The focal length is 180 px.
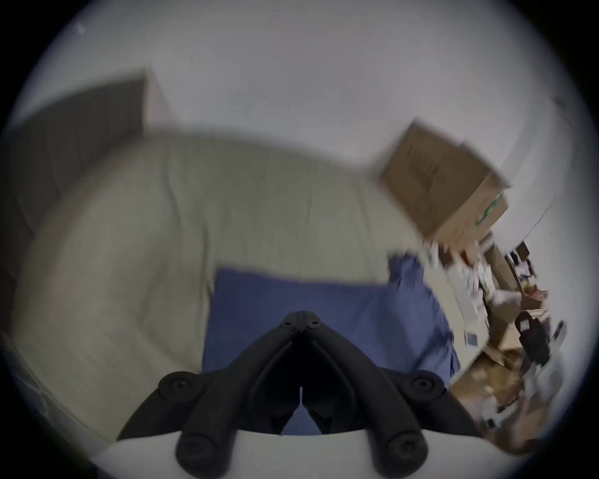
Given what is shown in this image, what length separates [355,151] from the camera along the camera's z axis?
37.61 inches

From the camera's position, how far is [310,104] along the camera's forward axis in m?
0.745

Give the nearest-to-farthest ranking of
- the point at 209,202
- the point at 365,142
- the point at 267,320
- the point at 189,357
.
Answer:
the point at 189,357, the point at 267,320, the point at 209,202, the point at 365,142

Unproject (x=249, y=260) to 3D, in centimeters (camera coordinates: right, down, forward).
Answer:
(-11.1, 4.5, 37.8)

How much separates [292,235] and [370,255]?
0.885 feet

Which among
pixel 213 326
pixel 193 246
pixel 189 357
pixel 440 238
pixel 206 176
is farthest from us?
pixel 440 238

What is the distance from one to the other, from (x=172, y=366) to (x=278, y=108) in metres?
1.043

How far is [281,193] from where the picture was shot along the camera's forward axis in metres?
0.642

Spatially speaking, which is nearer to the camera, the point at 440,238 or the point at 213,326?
the point at 213,326

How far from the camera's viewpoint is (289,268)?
0.402m

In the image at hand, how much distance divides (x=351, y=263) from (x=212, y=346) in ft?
1.308

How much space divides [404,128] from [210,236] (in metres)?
1.197

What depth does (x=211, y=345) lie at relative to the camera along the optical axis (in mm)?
230

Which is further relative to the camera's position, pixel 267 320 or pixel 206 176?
pixel 206 176

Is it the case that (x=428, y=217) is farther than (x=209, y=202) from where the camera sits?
Yes

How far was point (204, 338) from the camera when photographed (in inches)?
9.22

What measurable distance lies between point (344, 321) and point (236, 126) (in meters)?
0.988

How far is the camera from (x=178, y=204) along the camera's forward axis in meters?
0.423

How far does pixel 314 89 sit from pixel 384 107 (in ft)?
1.370

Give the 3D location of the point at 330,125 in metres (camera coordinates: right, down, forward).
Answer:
(0.171, -0.633, 0.834)

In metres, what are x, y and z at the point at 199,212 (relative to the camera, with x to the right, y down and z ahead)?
(-0.271, -0.075, 0.429)

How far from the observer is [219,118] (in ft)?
2.391

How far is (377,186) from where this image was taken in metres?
1.135
